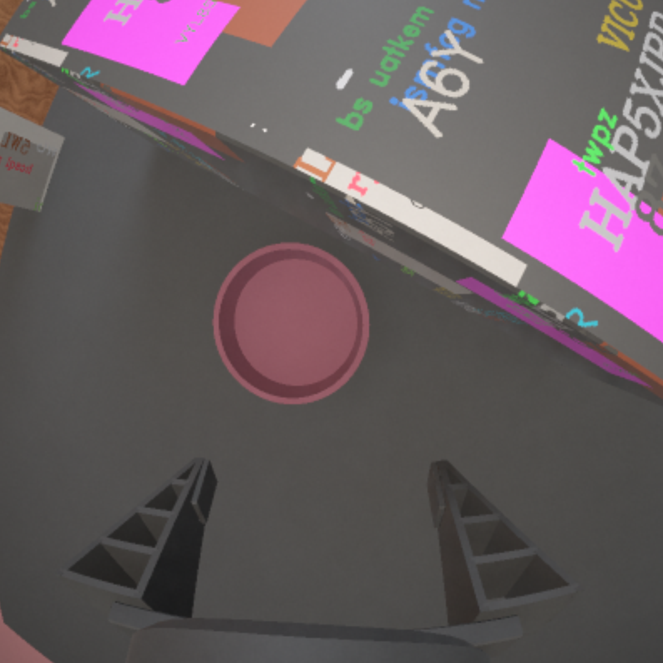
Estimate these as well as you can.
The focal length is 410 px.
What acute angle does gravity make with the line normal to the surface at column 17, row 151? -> about 90 deg
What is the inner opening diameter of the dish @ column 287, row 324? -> about 6.2 cm
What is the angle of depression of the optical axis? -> about 80 deg
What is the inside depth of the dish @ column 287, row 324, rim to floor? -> about 1.1 cm
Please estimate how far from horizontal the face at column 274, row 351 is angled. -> about 0 deg
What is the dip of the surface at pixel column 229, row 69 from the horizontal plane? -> about 0 deg
